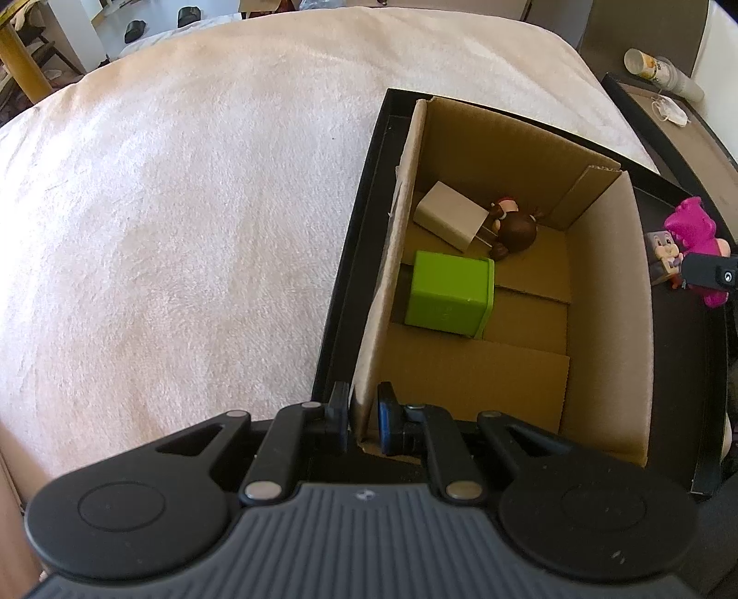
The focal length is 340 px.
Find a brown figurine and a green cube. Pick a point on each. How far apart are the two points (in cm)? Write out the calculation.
Brown figurine: at (513, 227), depth ≈ 22.6 cm
Green cube: at (452, 290), depth ≈ 19.0 cm
Difference in the image plane ≈ 7.5 cm
Depth difference = 22.6 - 19.0 = 3.6 cm
Total distance = √(difference in the image plane² + depth difference²) = √(7.5² + 3.6²) = 8.3 cm
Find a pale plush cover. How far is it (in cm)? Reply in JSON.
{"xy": [178, 198], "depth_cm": 26.6}
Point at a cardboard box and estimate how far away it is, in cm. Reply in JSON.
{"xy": [562, 356], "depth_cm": 21.7}
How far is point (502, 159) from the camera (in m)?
0.206
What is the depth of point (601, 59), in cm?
42.6
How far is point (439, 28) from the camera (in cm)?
36.0
